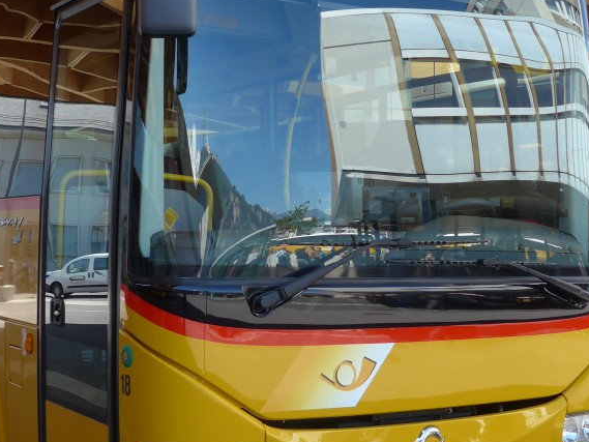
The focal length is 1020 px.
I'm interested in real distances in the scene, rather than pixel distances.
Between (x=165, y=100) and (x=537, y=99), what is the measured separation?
180 cm

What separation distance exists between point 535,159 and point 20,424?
9.30 ft

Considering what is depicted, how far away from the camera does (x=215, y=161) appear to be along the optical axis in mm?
3874

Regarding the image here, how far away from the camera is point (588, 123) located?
4995 millimetres

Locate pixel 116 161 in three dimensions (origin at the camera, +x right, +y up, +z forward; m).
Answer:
(-0.72, 0.24, 4.11)

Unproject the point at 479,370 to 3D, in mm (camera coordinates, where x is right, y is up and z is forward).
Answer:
(799, -642, 4391)

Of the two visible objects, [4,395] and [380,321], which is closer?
[380,321]

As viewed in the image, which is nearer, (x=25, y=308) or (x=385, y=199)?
(x=385, y=199)

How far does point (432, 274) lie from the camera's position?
166 inches

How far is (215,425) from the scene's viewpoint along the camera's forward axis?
384cm

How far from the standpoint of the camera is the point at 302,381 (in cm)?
398

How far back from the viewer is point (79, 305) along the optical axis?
445cm

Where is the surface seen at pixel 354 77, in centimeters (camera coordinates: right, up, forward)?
(25, 59, 415)

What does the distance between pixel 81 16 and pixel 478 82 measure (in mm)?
1836

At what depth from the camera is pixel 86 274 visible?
4.39 m

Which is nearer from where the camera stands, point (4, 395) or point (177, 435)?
point (177, 435)

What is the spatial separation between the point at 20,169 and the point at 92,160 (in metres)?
0.95

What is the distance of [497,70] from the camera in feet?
15.0

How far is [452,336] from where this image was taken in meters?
4.30

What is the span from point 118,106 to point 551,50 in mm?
2096

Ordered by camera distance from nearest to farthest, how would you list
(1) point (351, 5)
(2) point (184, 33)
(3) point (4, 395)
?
(2) point (184, 33)
(1) point (351, 5)
(3) point (4, 395)

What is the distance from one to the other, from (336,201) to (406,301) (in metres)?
0.52

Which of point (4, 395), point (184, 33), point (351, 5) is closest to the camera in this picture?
point (184, 33)
